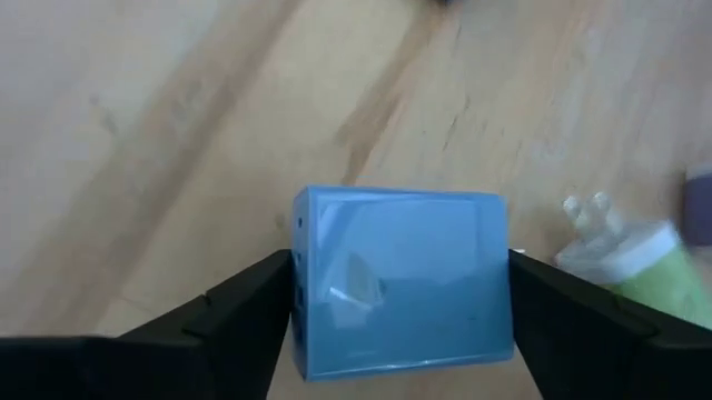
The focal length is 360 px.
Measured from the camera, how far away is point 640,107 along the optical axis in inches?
5.73

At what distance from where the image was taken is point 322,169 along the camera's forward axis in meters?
0.120

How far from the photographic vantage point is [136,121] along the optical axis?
0.112m

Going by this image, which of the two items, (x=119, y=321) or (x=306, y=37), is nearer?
(x=119, y=321)

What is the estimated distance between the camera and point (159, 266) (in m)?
0.107

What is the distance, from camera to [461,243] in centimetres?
8.7

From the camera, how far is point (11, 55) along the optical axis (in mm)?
109

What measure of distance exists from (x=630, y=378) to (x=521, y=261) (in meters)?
0.037

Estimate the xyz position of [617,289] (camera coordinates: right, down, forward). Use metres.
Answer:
(0.074, 0.025, 0.102)

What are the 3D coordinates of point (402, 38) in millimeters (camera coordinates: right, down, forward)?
(16, -60, 131)

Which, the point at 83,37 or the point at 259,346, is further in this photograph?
the point at 83,37

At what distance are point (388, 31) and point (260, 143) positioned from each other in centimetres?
6.3

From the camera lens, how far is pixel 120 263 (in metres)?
0.106

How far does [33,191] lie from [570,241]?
17.5cm

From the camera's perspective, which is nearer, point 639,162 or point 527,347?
point 527,347

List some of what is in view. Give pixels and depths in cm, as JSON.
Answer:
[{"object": "light-blue block", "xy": [395, 277], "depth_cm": 8.2}]

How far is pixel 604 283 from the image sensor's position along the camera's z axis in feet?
0.341
